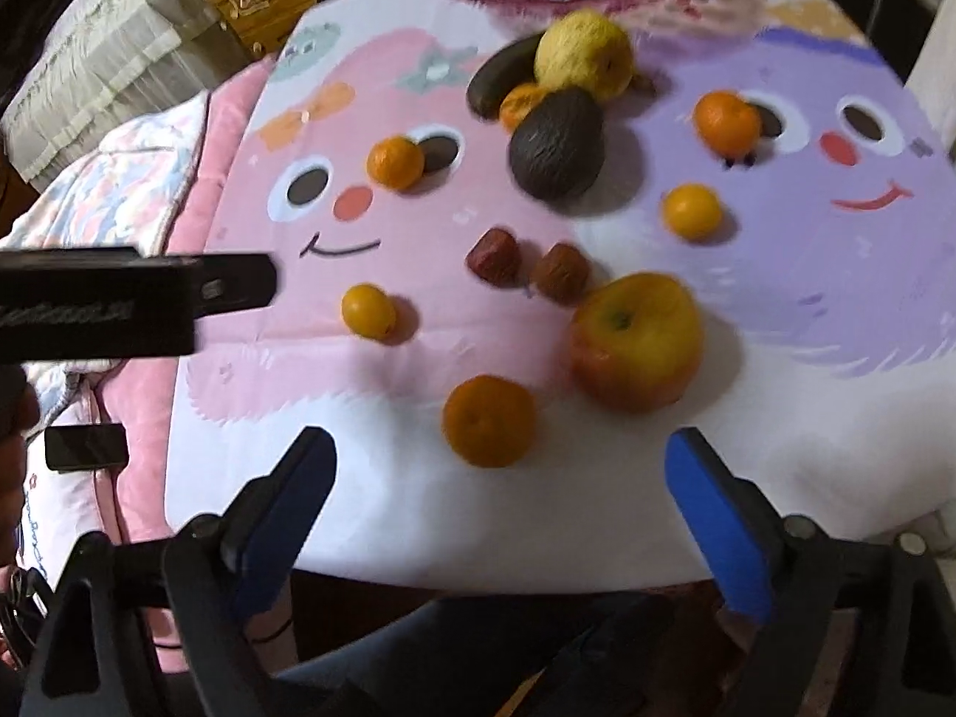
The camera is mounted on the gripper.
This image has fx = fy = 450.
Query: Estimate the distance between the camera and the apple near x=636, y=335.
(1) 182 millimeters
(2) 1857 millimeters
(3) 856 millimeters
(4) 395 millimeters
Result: (1)
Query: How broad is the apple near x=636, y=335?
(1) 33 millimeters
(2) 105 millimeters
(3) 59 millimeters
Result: (3)
